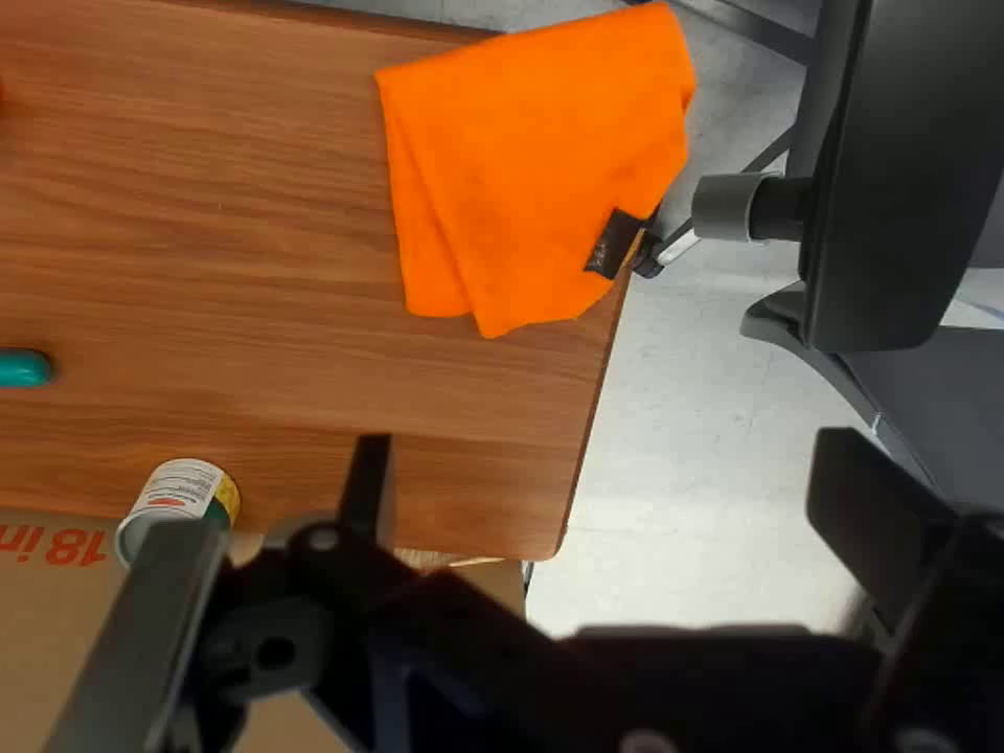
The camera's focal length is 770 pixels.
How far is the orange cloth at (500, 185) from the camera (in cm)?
42.4
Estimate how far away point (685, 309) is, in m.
1.167
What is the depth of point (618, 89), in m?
0.402
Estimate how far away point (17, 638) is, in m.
0.475
